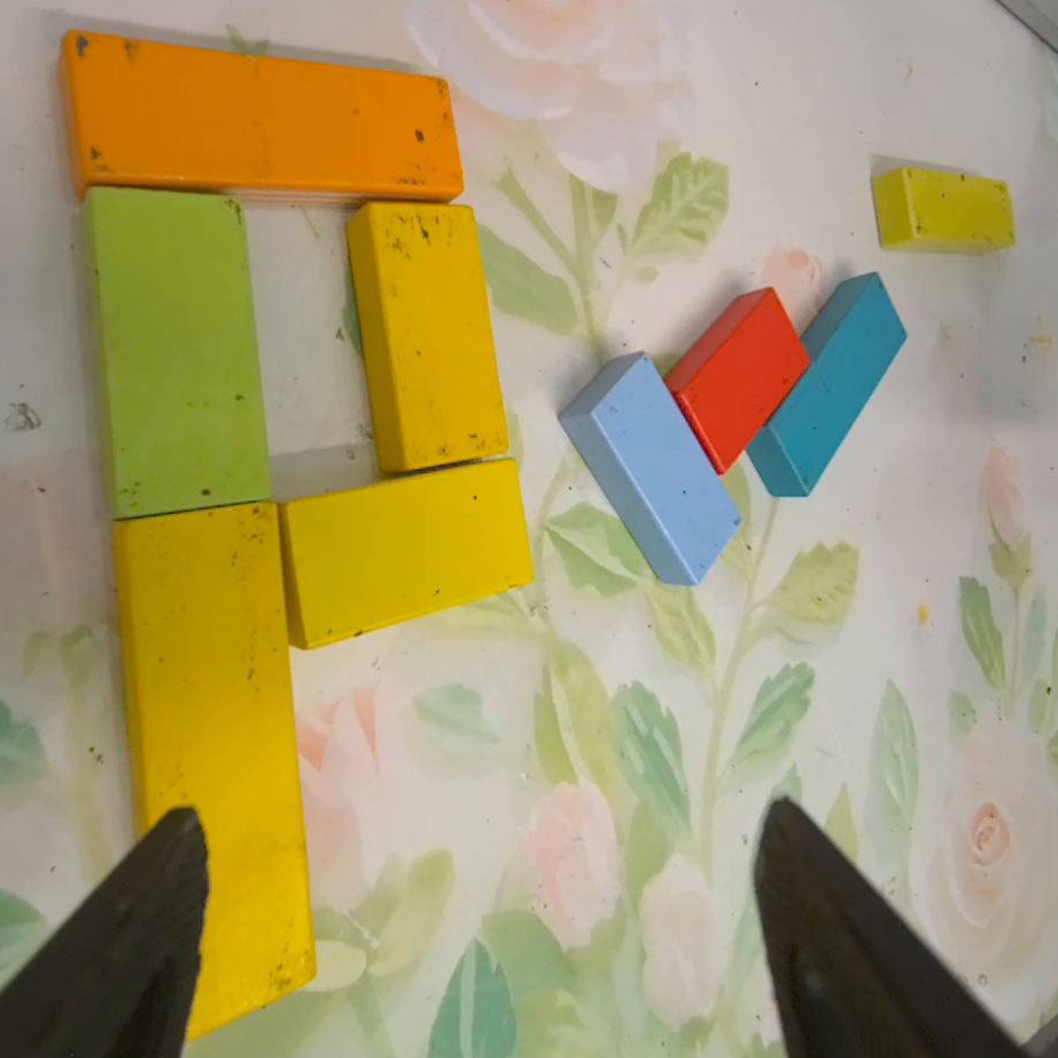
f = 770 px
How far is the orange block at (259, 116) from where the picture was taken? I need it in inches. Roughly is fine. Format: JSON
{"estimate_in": 7}
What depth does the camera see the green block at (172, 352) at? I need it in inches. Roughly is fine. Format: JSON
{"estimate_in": 6}
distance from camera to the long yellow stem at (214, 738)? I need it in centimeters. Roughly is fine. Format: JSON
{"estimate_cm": 15}
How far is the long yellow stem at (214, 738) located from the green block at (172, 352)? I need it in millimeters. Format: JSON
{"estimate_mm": 70}
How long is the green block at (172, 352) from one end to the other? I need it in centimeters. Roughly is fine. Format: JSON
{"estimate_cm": 6}
